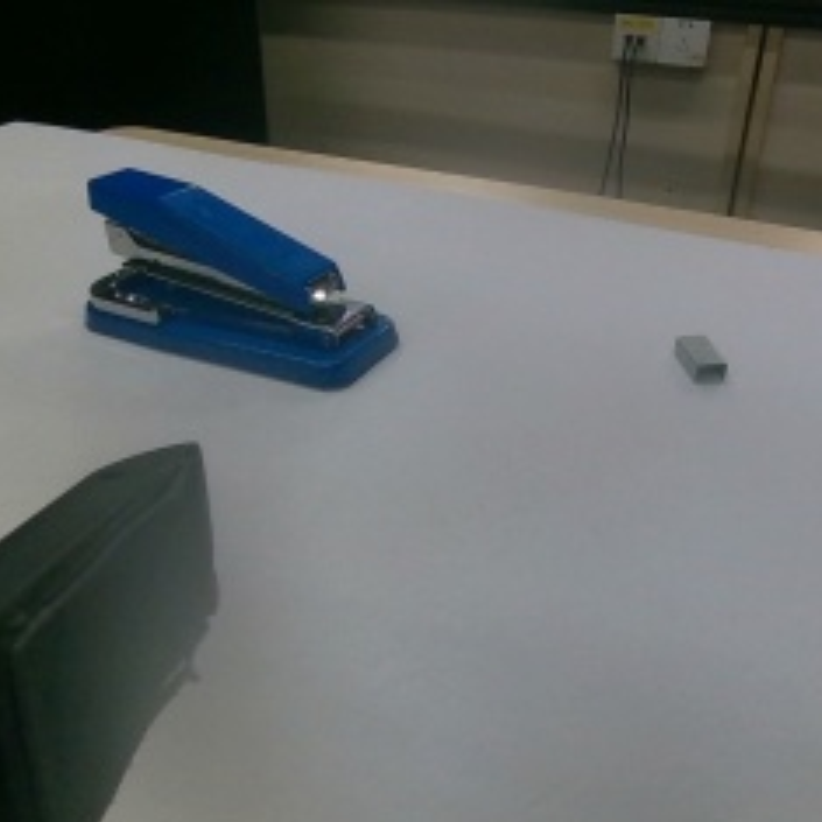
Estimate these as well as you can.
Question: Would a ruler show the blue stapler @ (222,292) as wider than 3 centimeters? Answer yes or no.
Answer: yes

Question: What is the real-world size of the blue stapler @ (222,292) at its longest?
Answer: 13 centimeters

